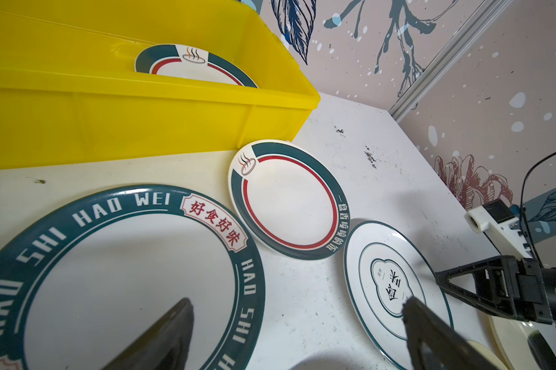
Question: Taking the yellow bin at column 77, row 110 as the reference, is the lettered plate at column 175, row 60 closer or farther from the camera's point of view?
Answer: farther

Question: Picture the camera frozen in place: which way must the yellow bin at column 77, row 110 move to reach the horizontal centre of the image?
Answer: right

Question: In which horizontal direction in the image should the gripper be moved to line up with the lettered plate at column 175, row 60?
Answer: left

